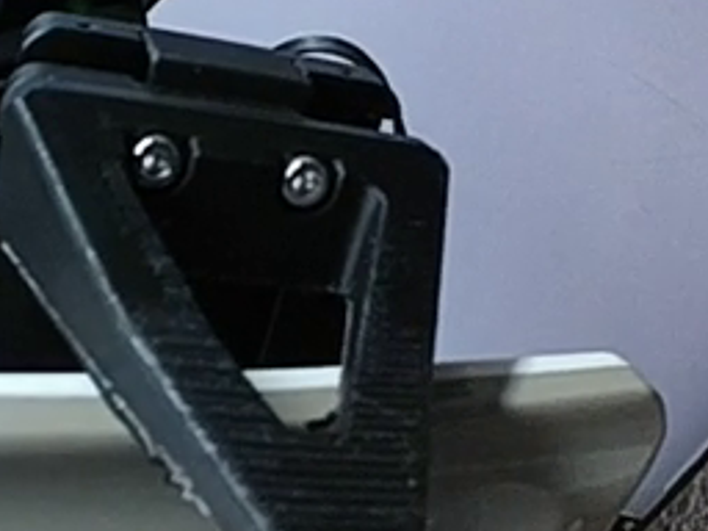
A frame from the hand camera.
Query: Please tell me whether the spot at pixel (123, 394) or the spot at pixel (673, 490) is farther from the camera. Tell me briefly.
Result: The spot at pixel (673, 490) is further.
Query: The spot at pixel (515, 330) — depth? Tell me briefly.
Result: I'd estimate 34.1 in.
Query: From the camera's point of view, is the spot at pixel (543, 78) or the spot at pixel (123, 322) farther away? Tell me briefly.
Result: the spot at pixel (543, 78)
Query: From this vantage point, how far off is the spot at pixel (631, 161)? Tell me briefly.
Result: Maybe 29.1 in.
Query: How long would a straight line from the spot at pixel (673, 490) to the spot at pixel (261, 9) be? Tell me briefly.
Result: approx 25.8 in
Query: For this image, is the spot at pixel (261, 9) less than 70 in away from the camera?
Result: Yep
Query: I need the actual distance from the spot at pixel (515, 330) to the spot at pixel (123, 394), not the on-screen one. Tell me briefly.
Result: It's about 31.1 in.
